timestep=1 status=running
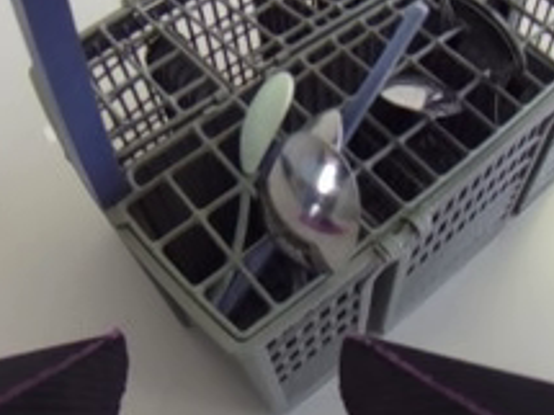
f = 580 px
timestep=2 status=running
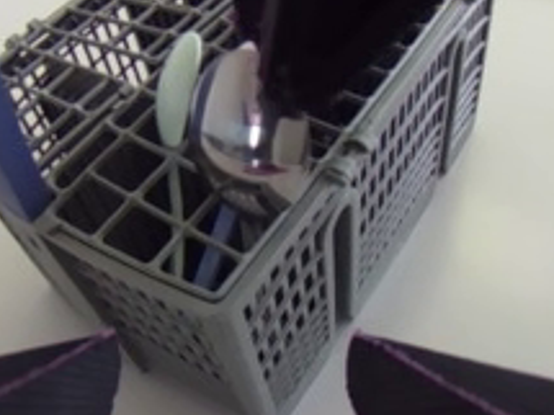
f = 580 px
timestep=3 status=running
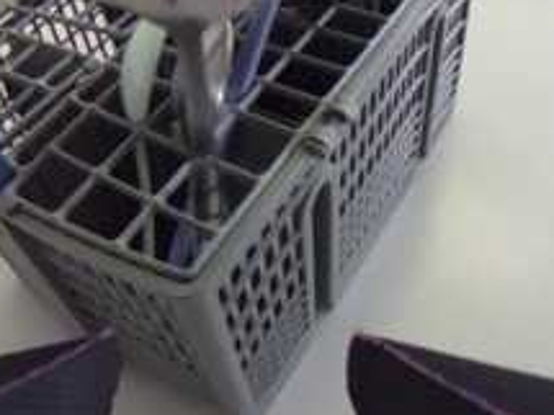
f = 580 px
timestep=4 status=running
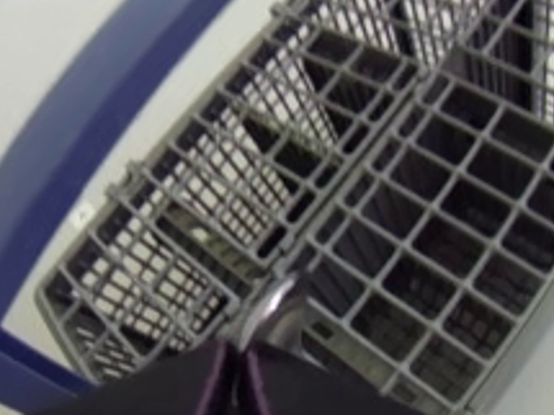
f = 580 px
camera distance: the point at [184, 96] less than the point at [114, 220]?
No
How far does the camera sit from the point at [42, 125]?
Roughly 3.8 inches from the viewpoint.
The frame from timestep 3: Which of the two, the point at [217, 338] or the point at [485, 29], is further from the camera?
The point at [485, 29] is further.
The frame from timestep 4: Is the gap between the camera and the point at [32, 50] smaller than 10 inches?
No
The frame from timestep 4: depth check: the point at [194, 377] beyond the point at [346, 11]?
No
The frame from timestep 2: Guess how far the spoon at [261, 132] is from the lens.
Roughly 5.6 inches from the viewpoint.
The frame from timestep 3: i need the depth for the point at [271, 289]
It's 6.7 inches away.
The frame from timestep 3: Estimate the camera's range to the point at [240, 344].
The point at [240, 344] sits about 6.6 inches away.
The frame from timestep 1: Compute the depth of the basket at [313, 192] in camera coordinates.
Estimated at 6.0 inches.
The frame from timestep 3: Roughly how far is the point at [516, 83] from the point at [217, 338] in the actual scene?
About 10.3 inches apart.
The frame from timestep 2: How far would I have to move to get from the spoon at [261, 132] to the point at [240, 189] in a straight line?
About 0.6 inches apart.
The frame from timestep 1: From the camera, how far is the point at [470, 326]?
Somewhere near 10.6 inches.
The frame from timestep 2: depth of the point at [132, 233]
The point at [132, 233] sits about 6.1 inches away.
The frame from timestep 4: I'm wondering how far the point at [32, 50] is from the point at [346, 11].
Estimated: 15.3 inches.
